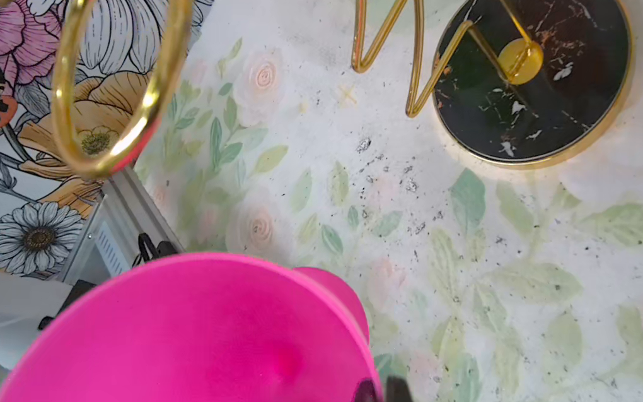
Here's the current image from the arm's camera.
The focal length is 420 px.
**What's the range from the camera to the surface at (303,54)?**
The camera is 19.5 in from the surface at (303,54).

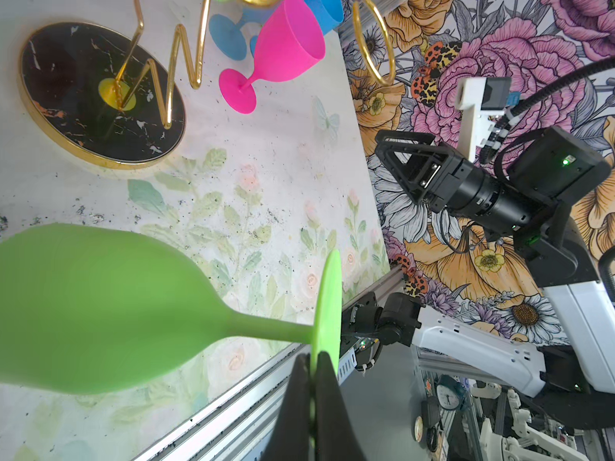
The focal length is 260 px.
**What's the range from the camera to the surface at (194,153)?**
The camera is 15.0 in from the surface at (194,153).

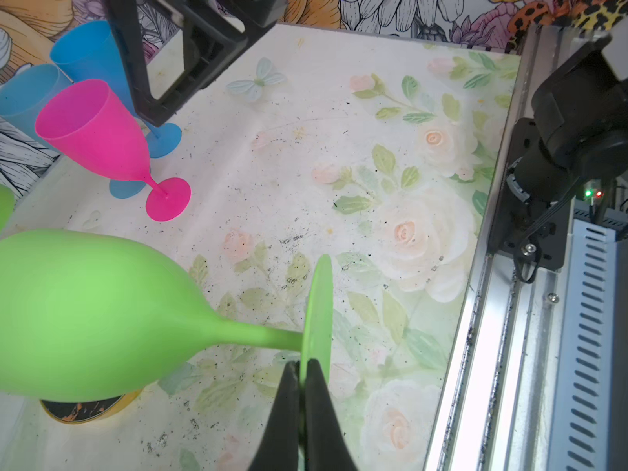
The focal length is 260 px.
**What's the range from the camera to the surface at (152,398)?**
The camera is 11.9 in from the surface at (152,398).

